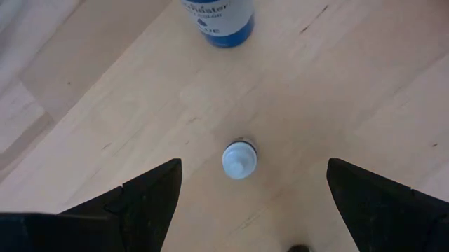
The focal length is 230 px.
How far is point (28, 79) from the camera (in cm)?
16.3
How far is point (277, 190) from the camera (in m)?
0.143
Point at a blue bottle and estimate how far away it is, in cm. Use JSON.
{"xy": [215, 19], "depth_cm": 10.4}
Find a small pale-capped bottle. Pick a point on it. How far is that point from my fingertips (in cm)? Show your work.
Where the fingertips would meet: at (247, 168), depth ≈ 11.0 cm
Small pale-capped bottle: at (239, 160), depth ≈ 11.1 cm
Forward = object depth - fingertip depth = 11.1 - 11.0 = 0.1 cm
Right of the fingertips ≈ -0.4 cm
Down from the fingertips ≈ -0.3 cm
Distance = sqrt(forward^2 + right^2 + down^2) = sqrt(0.1^2 + (-0.4)^2 + (-0.3)^2) = 0.5 cm
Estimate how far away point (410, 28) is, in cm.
12.9
